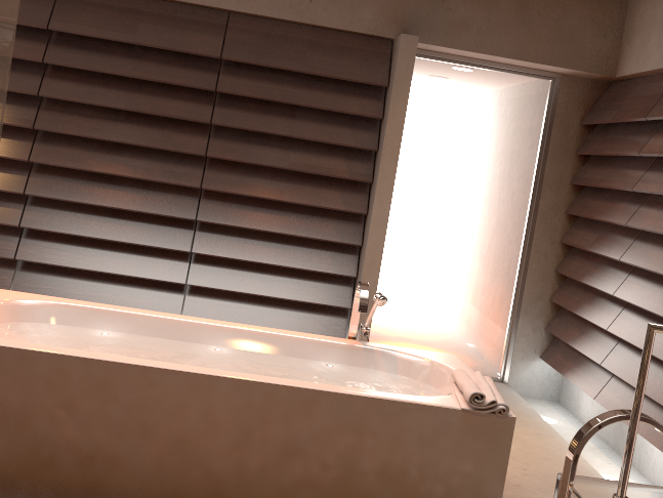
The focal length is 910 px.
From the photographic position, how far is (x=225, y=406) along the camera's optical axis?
9.68 feet

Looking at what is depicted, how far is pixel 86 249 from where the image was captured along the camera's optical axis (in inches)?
209

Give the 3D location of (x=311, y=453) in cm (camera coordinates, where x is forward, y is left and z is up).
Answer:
(299, 7, -66)

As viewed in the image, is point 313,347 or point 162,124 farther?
point 162,124

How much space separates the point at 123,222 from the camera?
209 inches

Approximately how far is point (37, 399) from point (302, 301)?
259cm

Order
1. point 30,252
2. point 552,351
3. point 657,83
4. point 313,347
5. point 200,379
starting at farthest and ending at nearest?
point 552,351, point 30,252, point 657,83, point 313,347, point 200,379

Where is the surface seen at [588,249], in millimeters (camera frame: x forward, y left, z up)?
(5258, -1491, -2)

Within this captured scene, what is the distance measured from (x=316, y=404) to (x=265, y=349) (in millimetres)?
805

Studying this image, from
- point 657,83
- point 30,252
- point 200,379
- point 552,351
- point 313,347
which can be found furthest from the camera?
point 552,351

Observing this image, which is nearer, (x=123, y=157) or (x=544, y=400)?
(x=123, y=157)

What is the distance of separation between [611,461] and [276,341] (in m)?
2.07

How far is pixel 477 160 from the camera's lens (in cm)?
572

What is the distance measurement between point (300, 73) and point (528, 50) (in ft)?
4.48

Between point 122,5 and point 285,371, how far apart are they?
275 centimetres

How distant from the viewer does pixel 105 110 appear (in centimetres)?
525

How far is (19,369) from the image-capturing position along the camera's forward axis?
9.48 feet

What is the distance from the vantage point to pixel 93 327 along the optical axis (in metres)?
3.68

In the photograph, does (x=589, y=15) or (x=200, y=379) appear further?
(x=589, y=15)

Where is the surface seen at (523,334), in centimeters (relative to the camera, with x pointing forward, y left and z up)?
(583, -123, -55)

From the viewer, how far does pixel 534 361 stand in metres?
5.86

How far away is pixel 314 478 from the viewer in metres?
3.00

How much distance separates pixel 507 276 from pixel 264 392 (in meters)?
3.17
